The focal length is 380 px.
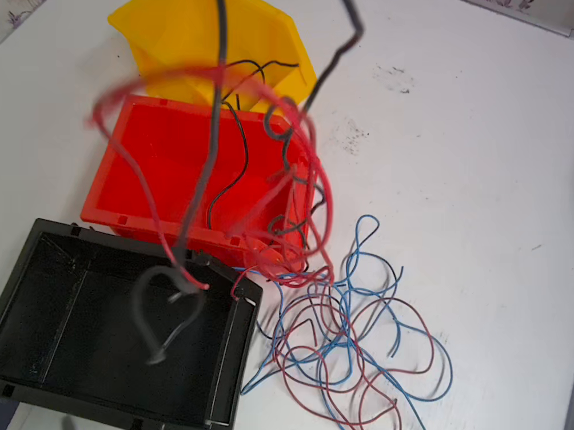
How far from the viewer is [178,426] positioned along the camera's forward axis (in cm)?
23.6

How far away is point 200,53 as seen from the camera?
472 mm

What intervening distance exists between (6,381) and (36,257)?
87 millimetres

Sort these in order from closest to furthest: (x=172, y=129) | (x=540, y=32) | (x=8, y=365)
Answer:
(x=8, y=365), (x=172, y=129), (x=540, y=32)

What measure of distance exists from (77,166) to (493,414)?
45.1cm

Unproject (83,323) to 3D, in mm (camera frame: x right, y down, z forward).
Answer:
(-181, 91, 326)

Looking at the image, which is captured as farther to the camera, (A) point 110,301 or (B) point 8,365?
(A) point 110,301

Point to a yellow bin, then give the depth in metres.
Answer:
(198,20), 0.451 metres

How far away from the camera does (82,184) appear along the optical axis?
0.39 meters

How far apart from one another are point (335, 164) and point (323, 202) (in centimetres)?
4.9

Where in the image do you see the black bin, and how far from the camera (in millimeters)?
(107, 346), 318 millimeters

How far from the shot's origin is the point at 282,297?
348 mm

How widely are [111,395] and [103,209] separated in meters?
0.14

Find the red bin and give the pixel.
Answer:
(172, 156)

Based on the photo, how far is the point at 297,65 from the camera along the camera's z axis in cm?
41.6

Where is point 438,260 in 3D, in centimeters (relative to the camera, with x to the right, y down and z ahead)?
(14.4, 4.3, 37.4)

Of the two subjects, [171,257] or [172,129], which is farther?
[172,129]

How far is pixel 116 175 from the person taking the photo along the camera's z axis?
0.33m

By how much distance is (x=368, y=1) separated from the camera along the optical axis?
537mm

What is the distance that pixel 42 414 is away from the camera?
29.3 cm
